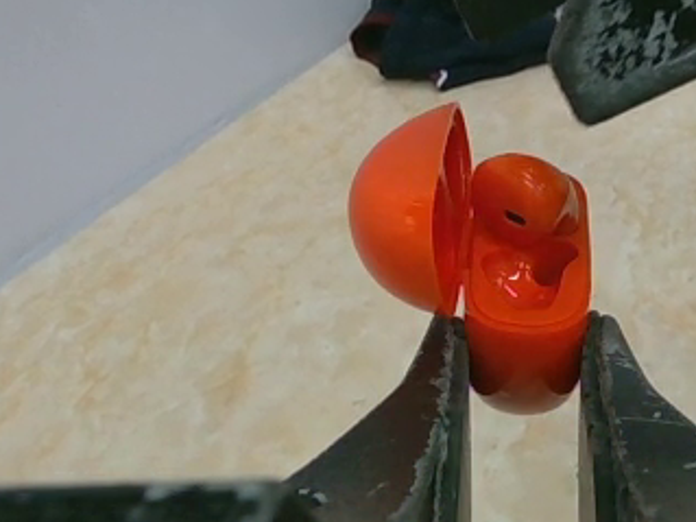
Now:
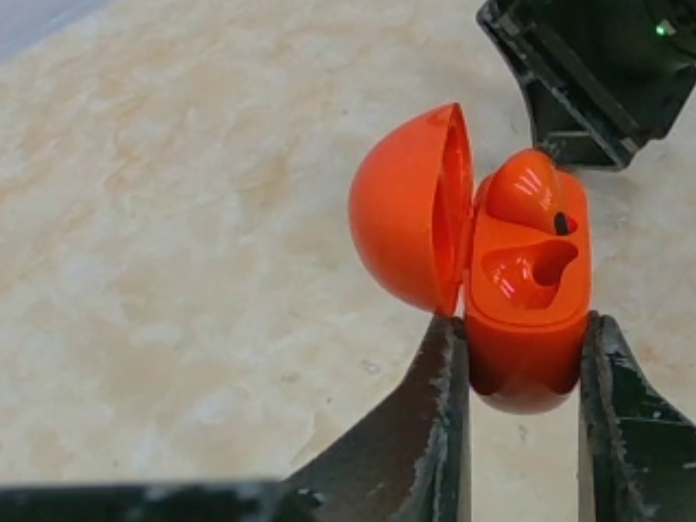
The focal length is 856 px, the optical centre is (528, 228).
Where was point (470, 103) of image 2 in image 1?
hidden
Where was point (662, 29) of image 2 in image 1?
hidden
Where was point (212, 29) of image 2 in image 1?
[168, 246]
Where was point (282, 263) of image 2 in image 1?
[249, 454]
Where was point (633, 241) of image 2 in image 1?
hidden
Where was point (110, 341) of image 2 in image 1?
out of view
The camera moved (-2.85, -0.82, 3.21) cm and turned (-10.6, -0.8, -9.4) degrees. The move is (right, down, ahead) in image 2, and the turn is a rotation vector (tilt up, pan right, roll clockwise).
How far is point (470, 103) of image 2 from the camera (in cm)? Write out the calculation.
In image 1: hidden, so can't triangulate
Depth by eye ≈ 53.9 cm
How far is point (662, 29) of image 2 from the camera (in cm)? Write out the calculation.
In image 1: hidden, so can't triangulate
Depth by eye ≈ 34.4 cm
